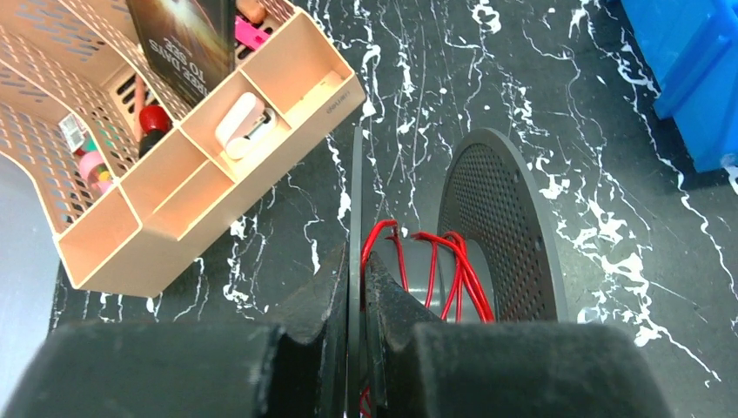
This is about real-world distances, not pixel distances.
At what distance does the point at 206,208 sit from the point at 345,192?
15.0 cm

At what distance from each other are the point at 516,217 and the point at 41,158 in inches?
20.71

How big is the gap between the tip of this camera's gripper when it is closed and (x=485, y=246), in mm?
64

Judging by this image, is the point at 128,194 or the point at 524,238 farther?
the point at 128,194

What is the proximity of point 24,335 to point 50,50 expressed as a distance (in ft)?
1.15

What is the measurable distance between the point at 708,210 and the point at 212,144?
0.44 metres

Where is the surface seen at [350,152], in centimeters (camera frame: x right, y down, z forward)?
(-1.2, -6.3, 39.7)

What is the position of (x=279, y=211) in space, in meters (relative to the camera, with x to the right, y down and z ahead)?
(-0.087, -0.002, 0.400)

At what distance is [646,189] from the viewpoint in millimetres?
304

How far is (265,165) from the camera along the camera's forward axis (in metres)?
0.38

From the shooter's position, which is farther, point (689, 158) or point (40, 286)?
point (40, 286)

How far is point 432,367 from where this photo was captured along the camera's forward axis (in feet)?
0.10

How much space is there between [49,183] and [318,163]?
299 mm

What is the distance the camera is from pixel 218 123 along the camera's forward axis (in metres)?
0.38

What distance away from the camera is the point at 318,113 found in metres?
0.38

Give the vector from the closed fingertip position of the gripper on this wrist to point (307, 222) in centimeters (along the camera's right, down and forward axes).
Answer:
(-5.3, -0.8, 23.7)

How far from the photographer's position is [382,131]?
39.4 cm

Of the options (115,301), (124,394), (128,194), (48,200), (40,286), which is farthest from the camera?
(40,286)

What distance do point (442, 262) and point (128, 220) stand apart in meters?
0.34

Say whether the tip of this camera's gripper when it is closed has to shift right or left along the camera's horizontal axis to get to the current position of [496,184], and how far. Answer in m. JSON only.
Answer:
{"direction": "right", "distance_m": 0.060}

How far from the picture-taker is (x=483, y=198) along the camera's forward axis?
17.5 cm

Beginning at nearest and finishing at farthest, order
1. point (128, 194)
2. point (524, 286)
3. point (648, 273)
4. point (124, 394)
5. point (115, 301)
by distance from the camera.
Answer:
1. point (124, 394)
2. point (524, 286)
3. point (648, 273)
4. point (128, 194)
5. point (115, 301)

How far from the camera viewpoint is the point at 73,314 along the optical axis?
0.44 meters

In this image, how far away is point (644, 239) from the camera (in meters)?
0.29

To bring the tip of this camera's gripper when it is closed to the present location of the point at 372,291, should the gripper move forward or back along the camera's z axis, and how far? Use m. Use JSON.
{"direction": "back", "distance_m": 0.049}

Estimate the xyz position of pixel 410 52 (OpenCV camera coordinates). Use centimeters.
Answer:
(5.3, -17.7, 41.5)

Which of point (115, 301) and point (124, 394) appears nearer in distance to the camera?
point (124, 394)
